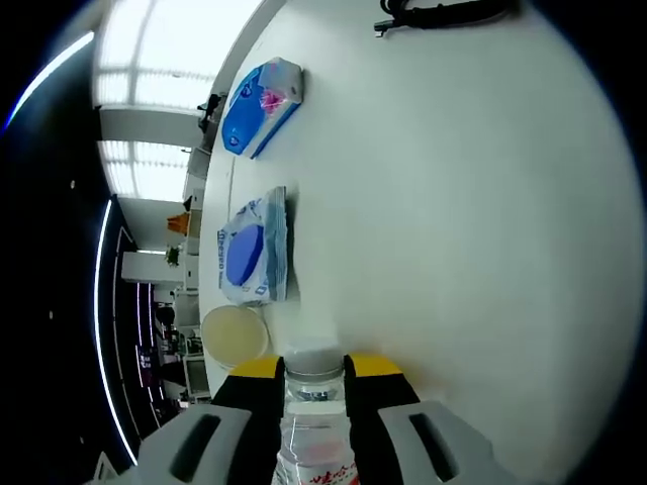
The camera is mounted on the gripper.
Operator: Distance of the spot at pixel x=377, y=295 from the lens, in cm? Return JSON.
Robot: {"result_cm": 11.7}
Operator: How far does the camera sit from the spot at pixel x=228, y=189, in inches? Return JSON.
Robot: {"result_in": 17.8}
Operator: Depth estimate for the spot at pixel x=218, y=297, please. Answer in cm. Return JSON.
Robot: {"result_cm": 46.7}
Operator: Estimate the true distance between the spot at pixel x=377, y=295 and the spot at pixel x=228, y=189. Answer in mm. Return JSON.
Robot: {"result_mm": 453}
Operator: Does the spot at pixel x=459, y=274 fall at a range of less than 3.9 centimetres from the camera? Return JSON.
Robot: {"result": false}
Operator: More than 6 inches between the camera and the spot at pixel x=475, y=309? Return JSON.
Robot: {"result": false}
